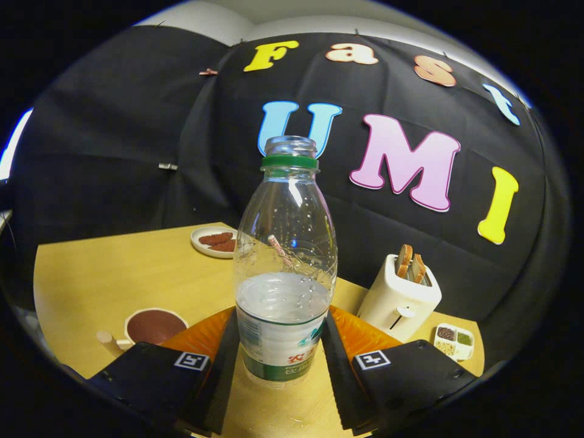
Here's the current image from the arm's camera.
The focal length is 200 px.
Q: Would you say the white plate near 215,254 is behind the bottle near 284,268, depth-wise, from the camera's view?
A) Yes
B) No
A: A
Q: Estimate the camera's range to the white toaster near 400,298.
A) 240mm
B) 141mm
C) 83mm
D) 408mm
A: A
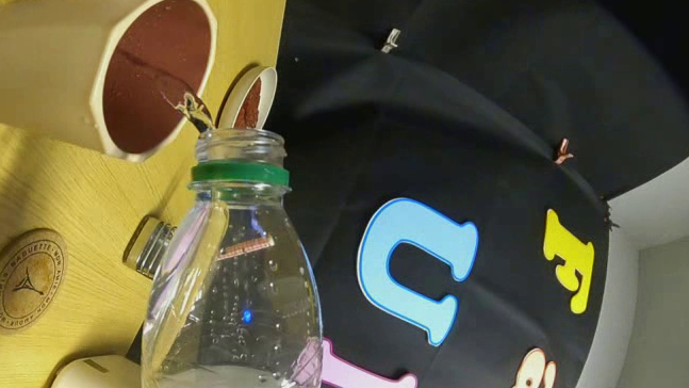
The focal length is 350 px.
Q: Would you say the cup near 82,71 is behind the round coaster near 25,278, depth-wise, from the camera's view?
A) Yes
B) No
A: B
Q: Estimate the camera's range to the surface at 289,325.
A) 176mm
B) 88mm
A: B
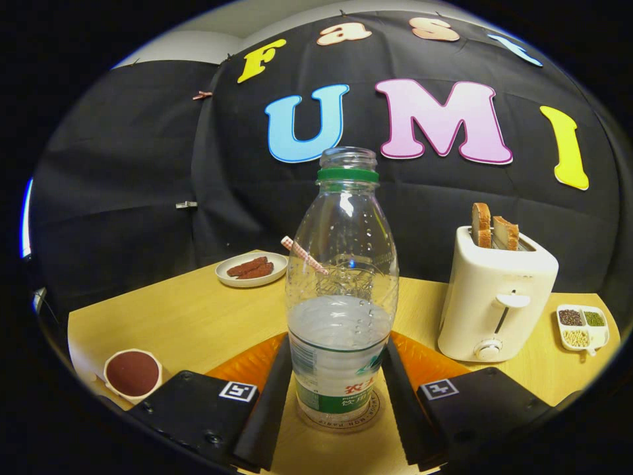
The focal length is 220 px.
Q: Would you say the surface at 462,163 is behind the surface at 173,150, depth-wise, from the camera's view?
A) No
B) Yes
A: A
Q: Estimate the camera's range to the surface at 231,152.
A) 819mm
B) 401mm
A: A
